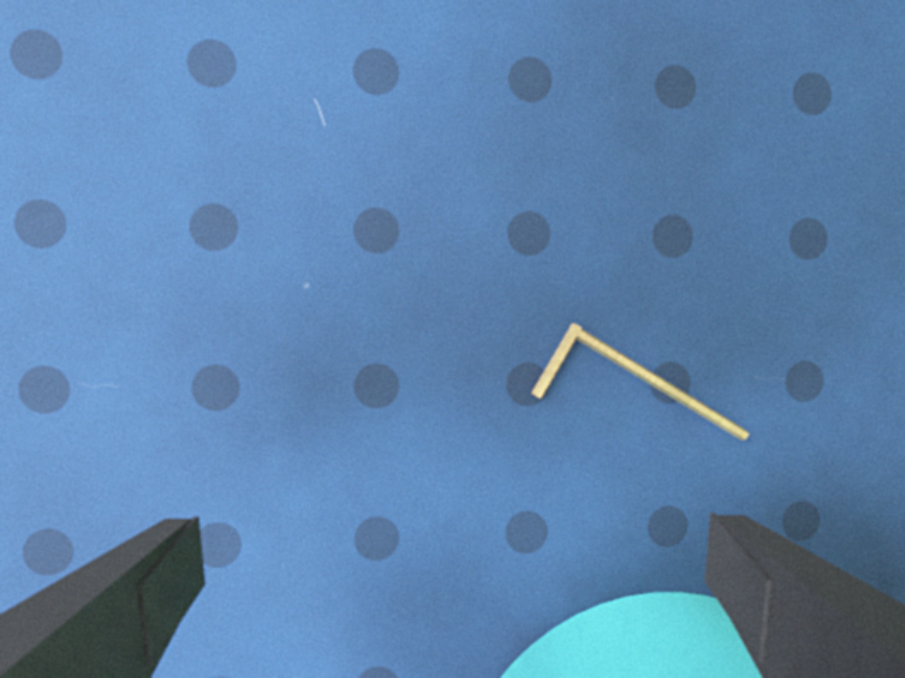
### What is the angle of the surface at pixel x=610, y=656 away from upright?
0 degrees

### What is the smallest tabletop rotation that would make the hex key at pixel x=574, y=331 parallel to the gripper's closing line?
31 degrees

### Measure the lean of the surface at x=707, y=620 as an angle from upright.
0 degrees

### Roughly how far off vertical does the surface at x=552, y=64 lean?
90 degrees

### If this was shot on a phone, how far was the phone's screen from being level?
8 degrees

